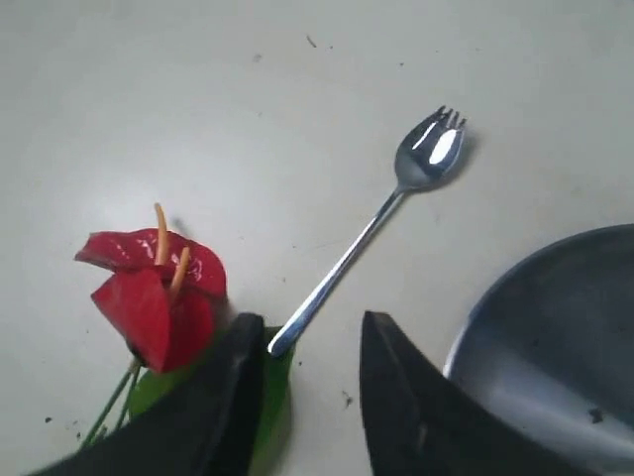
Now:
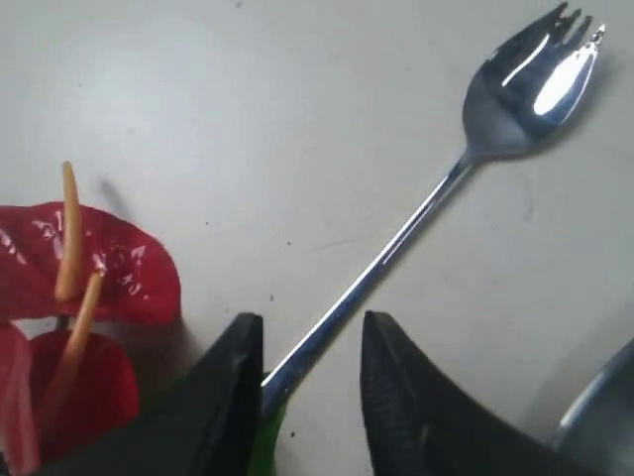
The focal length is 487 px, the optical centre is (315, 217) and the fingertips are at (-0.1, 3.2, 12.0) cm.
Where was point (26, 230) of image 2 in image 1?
[131, 242]
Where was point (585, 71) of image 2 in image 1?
[459, 140]
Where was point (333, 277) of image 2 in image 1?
[322, 264]
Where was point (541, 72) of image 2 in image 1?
[433, 141]
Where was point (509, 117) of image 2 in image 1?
[417, 166]
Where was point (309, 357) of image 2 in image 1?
[309, 314]
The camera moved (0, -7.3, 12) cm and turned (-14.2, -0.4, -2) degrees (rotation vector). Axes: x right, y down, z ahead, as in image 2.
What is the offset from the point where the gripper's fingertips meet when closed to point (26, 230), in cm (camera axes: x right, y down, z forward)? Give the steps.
In image 1: (131, 242)
Lens distortion: small
With the camera's turn undone = (131, 242) rotated by (14.2, 0.4, 2) degrees = (133, 114)
Disparity in y = 114 − 230 = -116 px
Pixels from centre = 114 − 217 = -103 px
Depth = (focal length × move down − pixels from centre × move ahead) ÷ disparity = (487 × (-7.3) − (-103) × 12) ÷ (-116) = (-3555.1 − (-1236)) ÷ (-116) = -2319.1 ÷ (-116) = 20.0 cm
Right of the camera ≈ -11.7 cm
Down from the camera ≈ 0.5 cm
Offset = (right, down, depth) − fingertips = (-11.7, 0.5, 20.0) − (-0.1, 3.2, 12.0) = (-11.6, -2.7, 8.0) cm
Is that point where the fingertips would close? no
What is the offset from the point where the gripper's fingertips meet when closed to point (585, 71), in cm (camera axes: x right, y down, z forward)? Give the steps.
In image 1: (459, 140)
Lens distortion: small
With the camera's turn undone = (459, 140) rotated by (14.2, 0.4, 2) degrees = (478, 14)
Disparity in x = 478 − 585 = -107 px
Pixels from centre = 478 − 315 = 163 px
Depth = (focal length × move right − pixels from centre × move ahead) ÷ disparity = (487 × 0 − 163 × 12) ÷ (-107) = (0 − 1956) ÷ (-107) = -1956 ÷ (-107) = 18.3 cm
Right of the camera ≈ 10.0 cm
Down from the camera ≈ -5.4 cm
Offset = (right, down, depth) − fingertips = (10.0, -5.4, 18.3) − (-0.1, 3.2, 12.0) = (10.1, -8.6, 6.3) cm
Is that point where the fingertips would close? no
